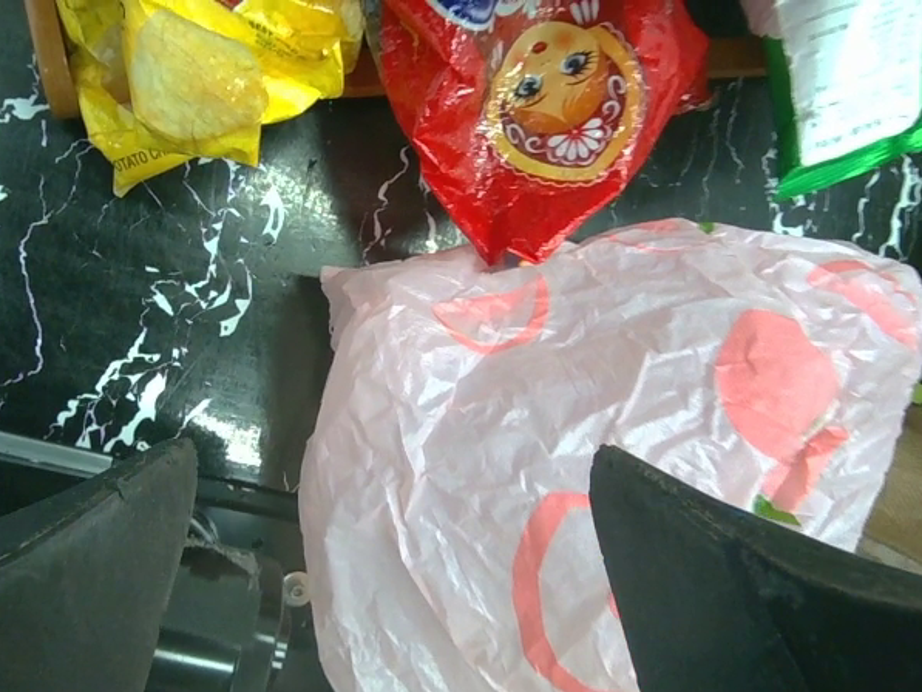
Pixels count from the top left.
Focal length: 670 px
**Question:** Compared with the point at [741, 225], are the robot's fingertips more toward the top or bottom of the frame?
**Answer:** bottom

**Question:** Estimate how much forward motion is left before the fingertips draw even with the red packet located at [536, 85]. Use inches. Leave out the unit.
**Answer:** 7.8

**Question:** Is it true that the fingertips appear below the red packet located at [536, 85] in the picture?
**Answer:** yes

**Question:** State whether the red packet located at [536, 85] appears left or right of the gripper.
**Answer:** right

